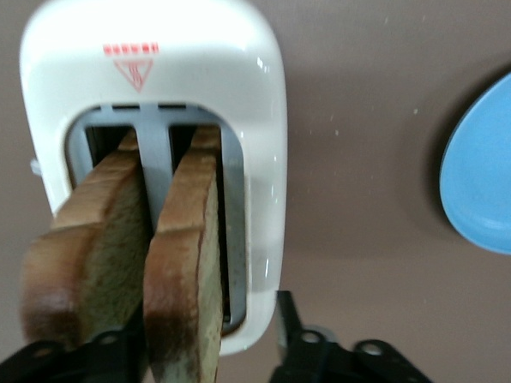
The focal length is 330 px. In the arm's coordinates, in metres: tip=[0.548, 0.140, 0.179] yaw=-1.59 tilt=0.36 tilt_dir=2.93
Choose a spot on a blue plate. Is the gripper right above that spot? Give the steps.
Blue plate: at (480, 177)
Spot straight below the gripper: (218, 306)
Gap right in the picture ≈ 0.232 m
Gap up in the picture ≈ -0.014 m (measured in the arm's xy plane; from this camera angle, the point appears above the landing spot)
Picture right, in the arm's axes = (cos(yaw), sin(yaw)) = (cos(-1.59), sin(-1.59)) = (-0.019, -1.000)
Picture up, in the arm's axes = (-sin(yaw), cos(yaw)) = (1.000, -0.019)
Move = gap right × picture right + gap up × picture up = 0.232 × (-0.019, -1.000) + (-0.014) × (1.000, -0.019) = (-0.018, -0.232) m
Target = tip + move = (0.548, 0.140) + (-0.018, -0.232) = (0.530, -0.092) m
Length of the move = √((-0.018)² + (-0.232)²) = 0.233 m
Lined up (within 0.02 m)? 0.233 ≥ 0.02, so no
